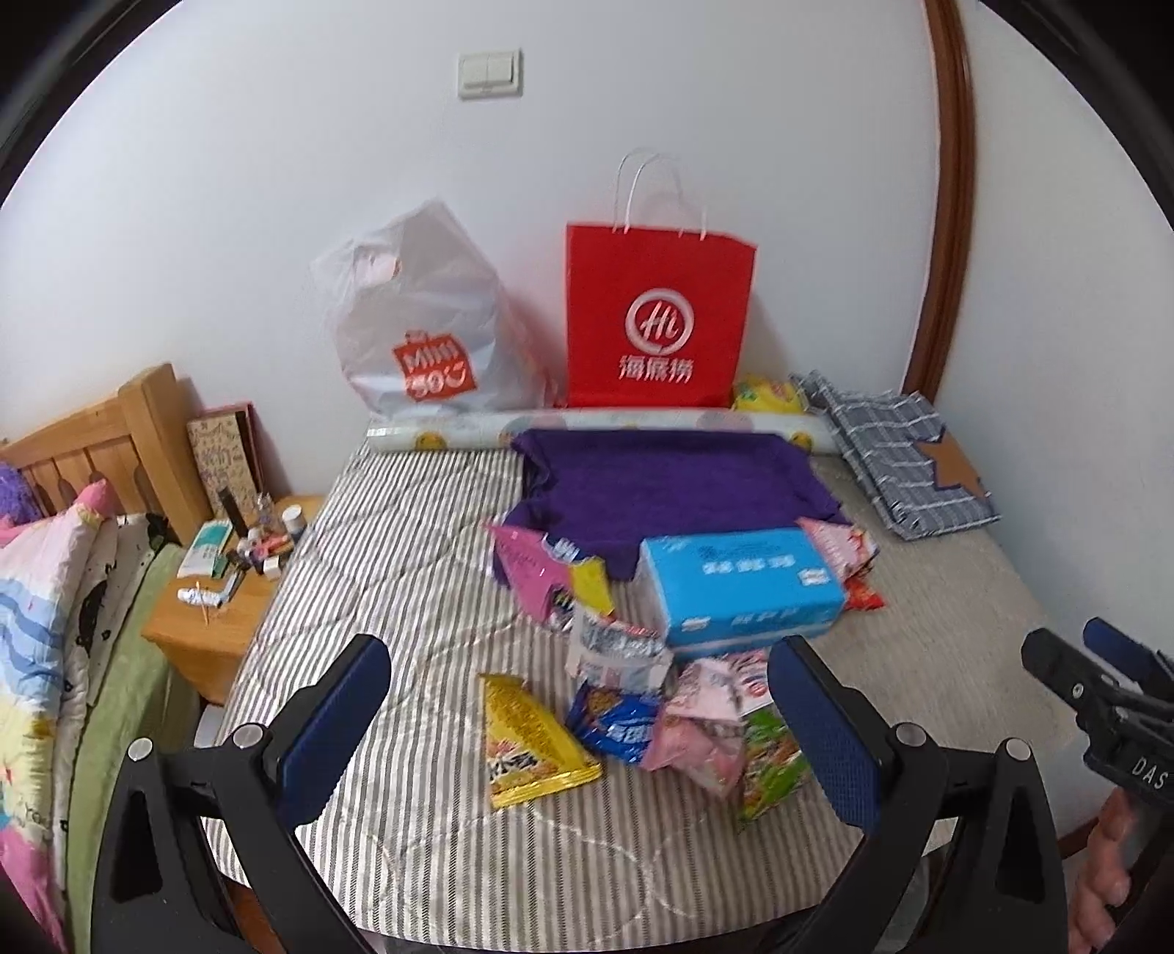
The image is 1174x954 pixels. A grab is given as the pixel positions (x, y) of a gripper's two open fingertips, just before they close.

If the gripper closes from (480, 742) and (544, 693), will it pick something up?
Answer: Yes

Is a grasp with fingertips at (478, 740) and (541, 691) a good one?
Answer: Yes

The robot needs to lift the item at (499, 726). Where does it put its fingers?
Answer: [[466, 749], [564, 690]]

